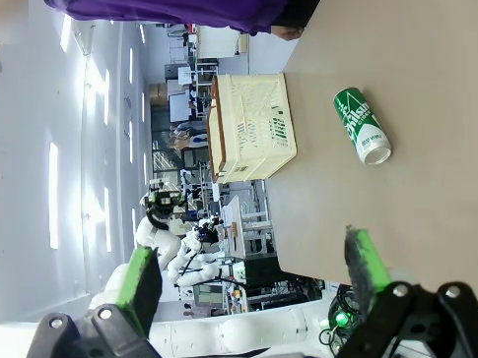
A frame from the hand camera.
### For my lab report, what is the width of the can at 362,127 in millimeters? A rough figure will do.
51mm

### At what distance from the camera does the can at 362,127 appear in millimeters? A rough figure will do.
531mm

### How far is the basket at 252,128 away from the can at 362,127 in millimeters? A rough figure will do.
460mm

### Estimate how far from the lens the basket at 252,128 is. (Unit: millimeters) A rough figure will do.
957mm

